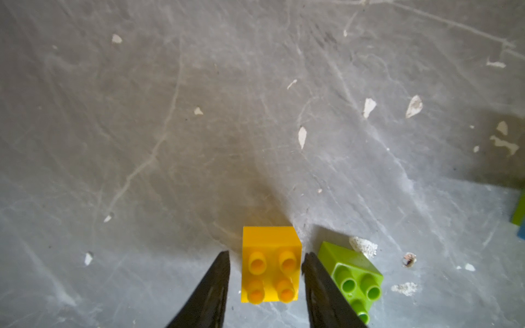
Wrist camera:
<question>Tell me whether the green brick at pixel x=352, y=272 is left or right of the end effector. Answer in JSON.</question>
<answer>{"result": "right"}</answer>
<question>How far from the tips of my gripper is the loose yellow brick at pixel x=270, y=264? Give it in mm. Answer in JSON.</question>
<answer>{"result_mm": 5}</answer>
